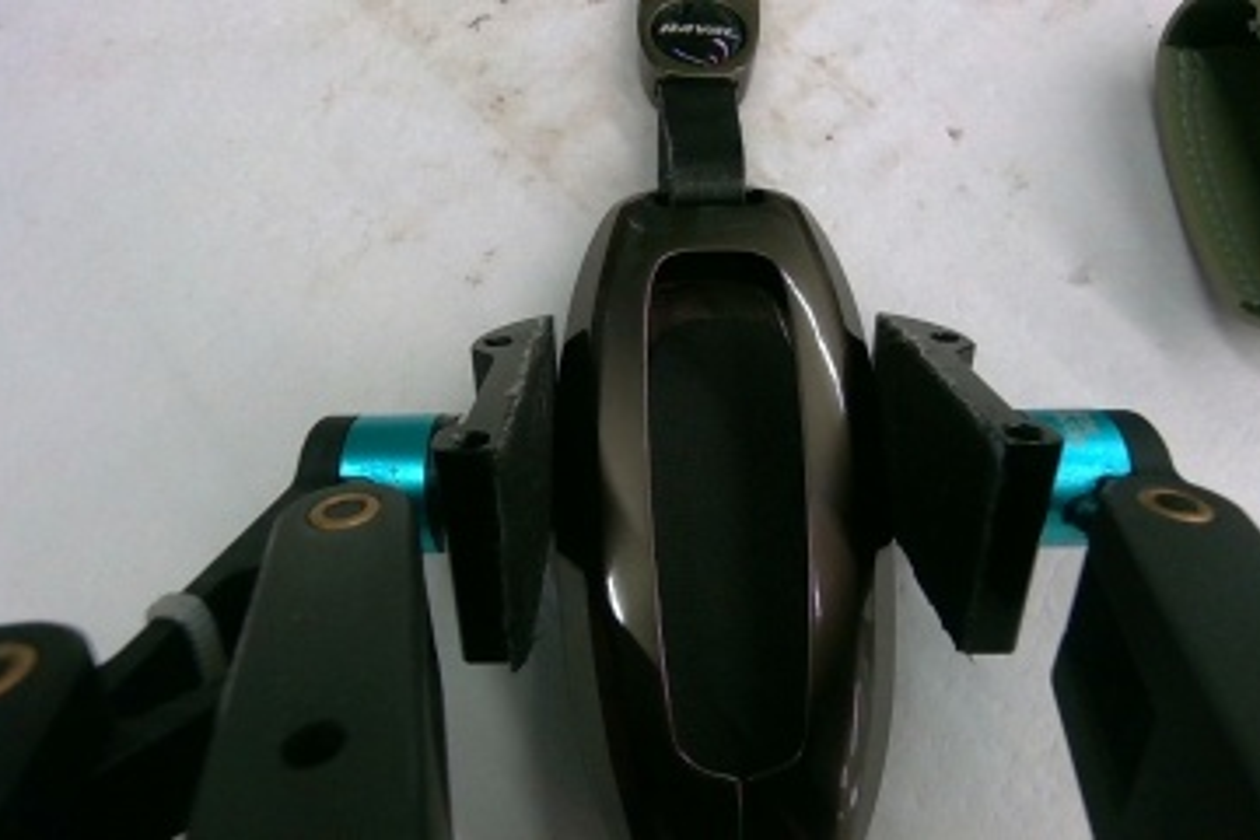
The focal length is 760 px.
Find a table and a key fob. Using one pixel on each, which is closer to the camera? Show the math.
Table: at (176, 211), depth ~ 12.3 cm
Key fob: at (722, 509), depth ~ 8.8 cm
Depths: 8.8 < 12.3
Closer: key fob
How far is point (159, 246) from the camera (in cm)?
12.1
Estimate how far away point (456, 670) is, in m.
0.102
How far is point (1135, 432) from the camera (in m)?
0.080
